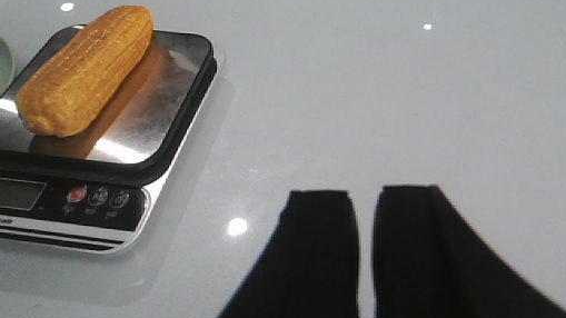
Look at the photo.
Operator: How wide is the corn @ column 60, row 100, for grasping purposes? Measure in centimetres. No need to be exact. Number only.
Robot: 5
Operator: From end to end, how long is the corn @ column 60, row 100? Measure in centimetres. No need to be exact. Number only.
Robot: 13
Operator: How far is the corn @ column 60, row 100 from me, looking through this camera? Measure in centimetres. No need to be exact. Number only.
Robot: 36
